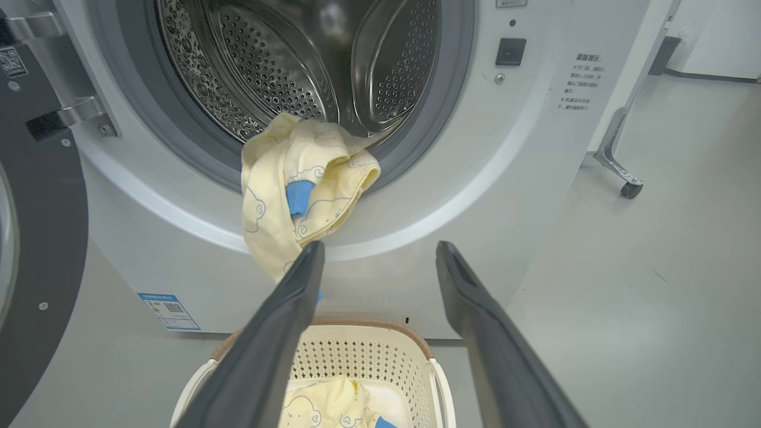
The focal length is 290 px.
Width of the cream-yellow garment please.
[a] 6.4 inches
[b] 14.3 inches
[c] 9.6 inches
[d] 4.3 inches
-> [a] 6.4 inches
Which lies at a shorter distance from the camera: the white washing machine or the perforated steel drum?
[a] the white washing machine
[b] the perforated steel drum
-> [a] the white washing machine
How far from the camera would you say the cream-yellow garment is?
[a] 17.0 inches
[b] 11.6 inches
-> [b] 11.6 inches
